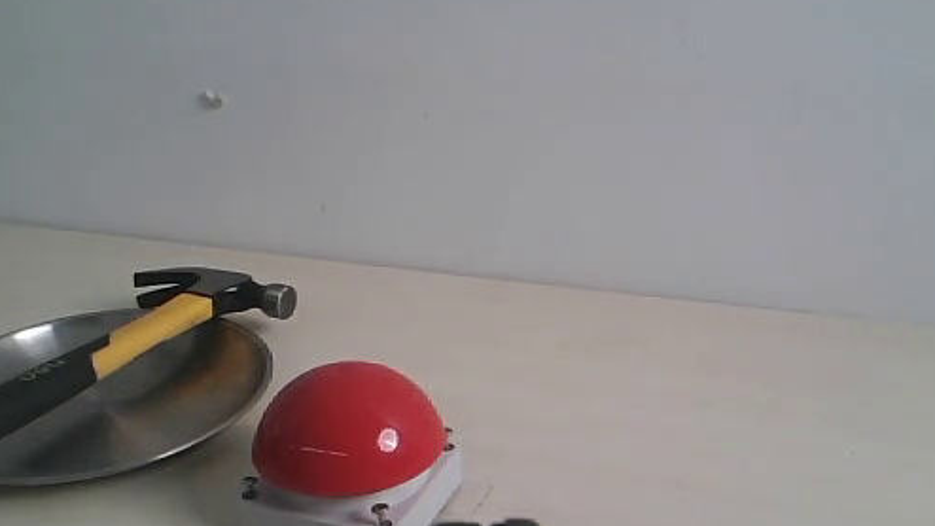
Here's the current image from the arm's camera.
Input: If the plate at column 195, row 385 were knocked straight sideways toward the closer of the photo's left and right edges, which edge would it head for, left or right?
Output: left
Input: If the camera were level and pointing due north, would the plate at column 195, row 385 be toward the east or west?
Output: west
